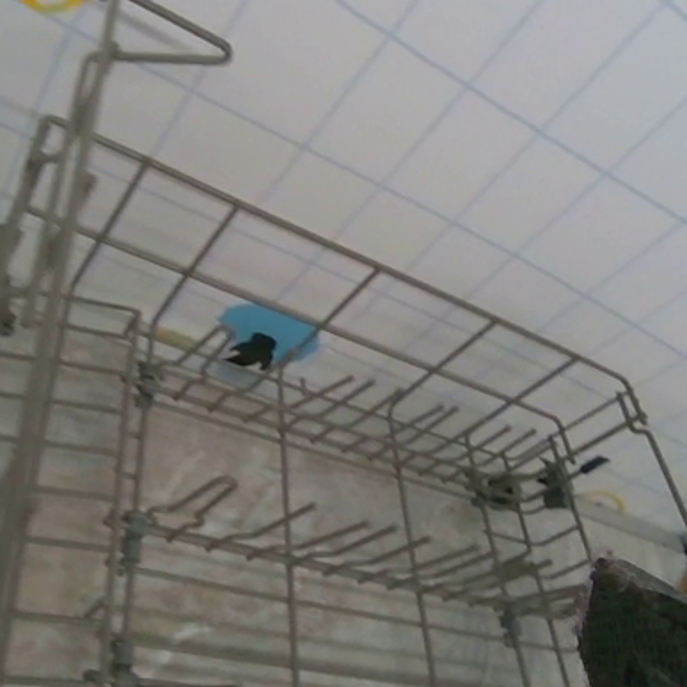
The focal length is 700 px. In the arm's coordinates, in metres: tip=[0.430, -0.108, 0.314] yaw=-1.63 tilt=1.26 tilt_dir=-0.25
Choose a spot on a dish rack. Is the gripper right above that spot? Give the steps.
Dish rack: pixel (135, 501)
Where the gripper would land: below the image
Offset right in the image ≈ 0.092 m
Offset up in the image ≈ 0.193 m
Image right, in the arm's axes = (cos(yaw), sin(yaw)) = (cos(-1.63), sin(-1.63)) = (-0.059, -0.998)
Image up, in the arm's axes = (-sin(yaw), cos(yaw)) = (0.998, -0.059)
Move = offset right × image right + offset up × image up = 0.092 × (-0.059, -0.998) + 0.193 × (0.998, -0.059) = (0.187, -0.103) m
New position = tip + move = (0.430, -0.108) + (0.187, -0.103) = (0.617, -0.211) m
Length of the move = √(0.187² + (-0.103)²) = 0.213 m
Lined up (within 0.02 m)? 0.213 ≥ 0.02, so no
